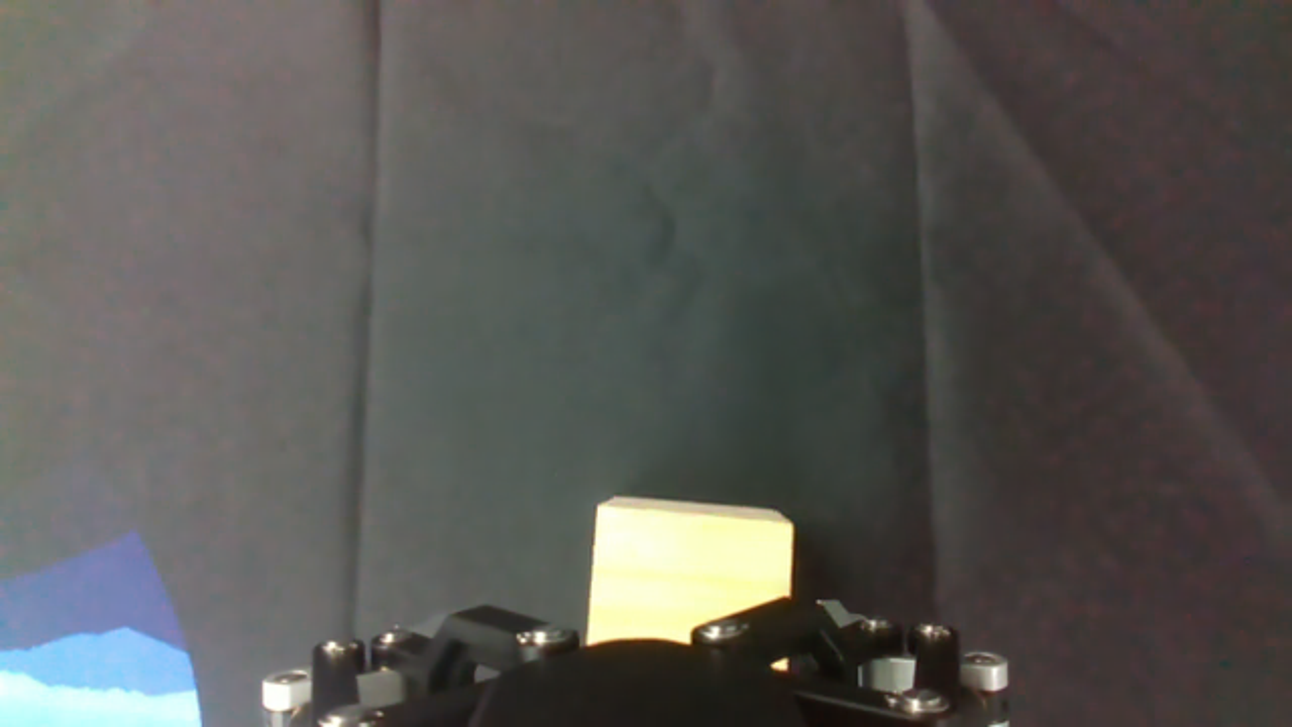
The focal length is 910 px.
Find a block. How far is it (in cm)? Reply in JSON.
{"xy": [693, 562], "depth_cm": 28.4}
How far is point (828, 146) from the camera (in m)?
0.356
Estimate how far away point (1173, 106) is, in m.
0.351
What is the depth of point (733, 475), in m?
0.343
